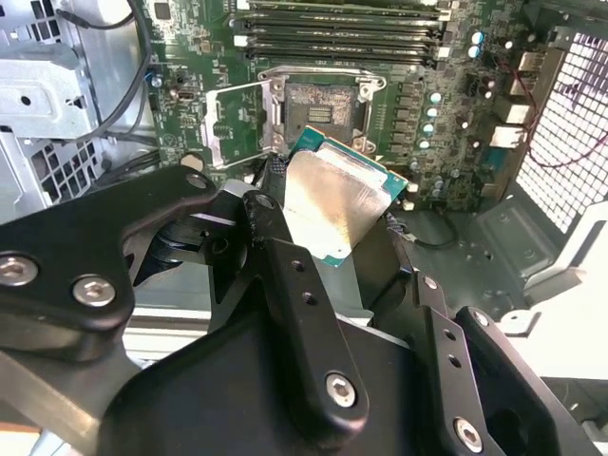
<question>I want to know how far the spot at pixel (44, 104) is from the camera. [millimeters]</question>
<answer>235</answer>
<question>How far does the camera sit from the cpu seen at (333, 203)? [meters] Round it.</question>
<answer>0.14</answer>
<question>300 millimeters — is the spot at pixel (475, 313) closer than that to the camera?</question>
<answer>yes</answer>
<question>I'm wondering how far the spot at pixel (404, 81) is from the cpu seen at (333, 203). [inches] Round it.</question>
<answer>8</answer>
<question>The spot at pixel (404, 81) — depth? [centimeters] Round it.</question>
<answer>30</answer>
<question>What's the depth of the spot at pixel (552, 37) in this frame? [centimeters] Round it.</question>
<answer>26</answer>
